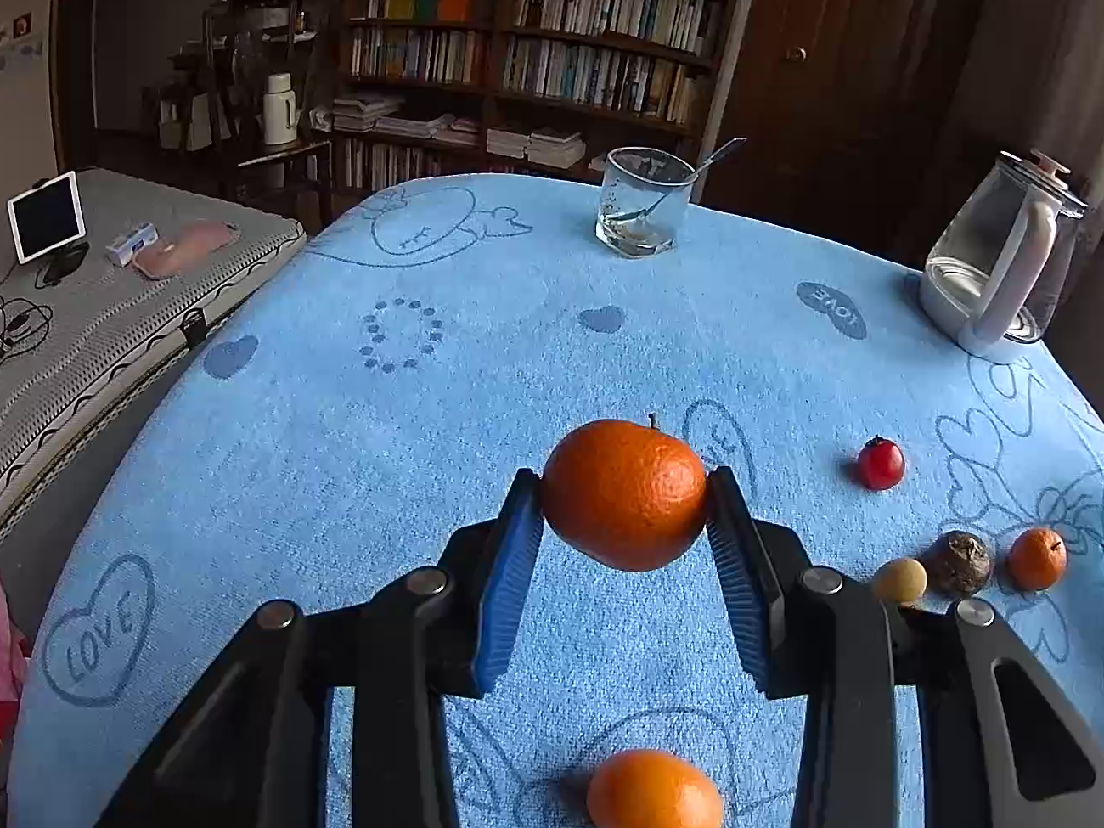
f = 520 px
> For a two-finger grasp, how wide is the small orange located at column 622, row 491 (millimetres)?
36 millimeters
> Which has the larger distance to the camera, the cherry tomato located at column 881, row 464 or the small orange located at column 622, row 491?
The cherry tomato
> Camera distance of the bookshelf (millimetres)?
1654 millimeters
